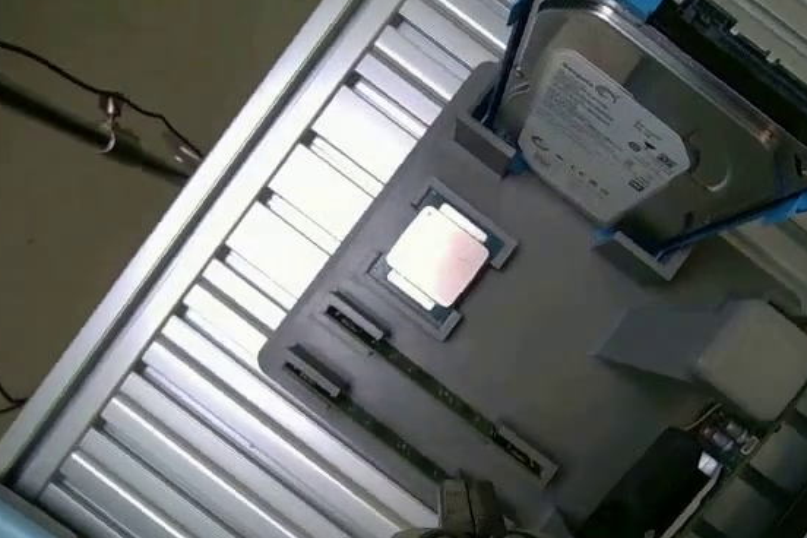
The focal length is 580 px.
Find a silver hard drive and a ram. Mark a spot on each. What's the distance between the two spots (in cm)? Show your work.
Silver hard drive: at (614, 114), depth ~ 19.9 cm
Ram: at (432, 392), depth ~ 30.9 cm
Gap across the image ~ 12.4 cm
Depth gap = 30.9 - 19.9 = 11.0 cm
Straight-line distance = sqrt(gap across the image**2 + depth gap**2) = sqrt(12.4**2 + 11.0**2) = 16.6 cm
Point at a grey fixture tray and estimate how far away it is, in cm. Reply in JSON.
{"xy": [569, 313], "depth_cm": 30.6}
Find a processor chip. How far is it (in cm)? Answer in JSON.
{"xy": [437, 262], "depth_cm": 29.4}
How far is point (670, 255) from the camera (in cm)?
27.3
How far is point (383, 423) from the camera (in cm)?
31.1
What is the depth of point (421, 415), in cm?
30.9
